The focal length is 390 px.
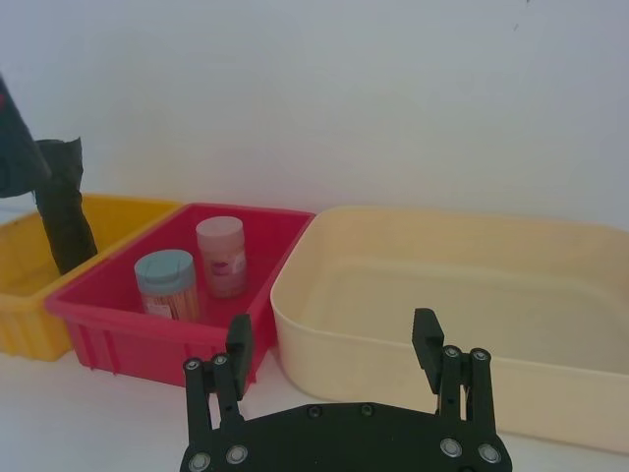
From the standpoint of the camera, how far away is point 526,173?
1.497 feet

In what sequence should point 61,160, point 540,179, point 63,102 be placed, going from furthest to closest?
1. point 63,102
2. point 540,179
3. point 61,160

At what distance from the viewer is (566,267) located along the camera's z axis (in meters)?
0.432

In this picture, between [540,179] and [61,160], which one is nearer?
[61,160]

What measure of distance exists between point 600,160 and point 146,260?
486mm

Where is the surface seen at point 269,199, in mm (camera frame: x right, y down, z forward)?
(-68, -54, 569)

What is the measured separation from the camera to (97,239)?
1.800ft

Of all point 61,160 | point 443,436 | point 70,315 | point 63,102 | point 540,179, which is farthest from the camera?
point 63,102

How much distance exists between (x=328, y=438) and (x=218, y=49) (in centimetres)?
49.8

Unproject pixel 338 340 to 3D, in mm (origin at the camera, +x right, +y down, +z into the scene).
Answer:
(15, 70, 258)

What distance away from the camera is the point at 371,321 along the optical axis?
390mm

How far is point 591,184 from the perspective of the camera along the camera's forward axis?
441 mm

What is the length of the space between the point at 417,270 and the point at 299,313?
162 millimetres

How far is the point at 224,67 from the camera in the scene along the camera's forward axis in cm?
49.7

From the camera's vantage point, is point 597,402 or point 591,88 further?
point 591,88

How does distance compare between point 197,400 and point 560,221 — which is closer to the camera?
point 197,400

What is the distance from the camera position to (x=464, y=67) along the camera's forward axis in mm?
424

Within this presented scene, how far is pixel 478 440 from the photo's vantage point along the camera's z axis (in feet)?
0.335

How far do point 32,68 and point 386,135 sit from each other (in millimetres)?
511

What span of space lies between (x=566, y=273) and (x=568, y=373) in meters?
0.246

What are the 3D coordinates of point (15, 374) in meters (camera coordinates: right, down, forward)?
(-0.260, 0.119, 0.330)

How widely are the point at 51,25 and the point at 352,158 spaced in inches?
17.23

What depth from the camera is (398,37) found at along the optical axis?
0.429 meters
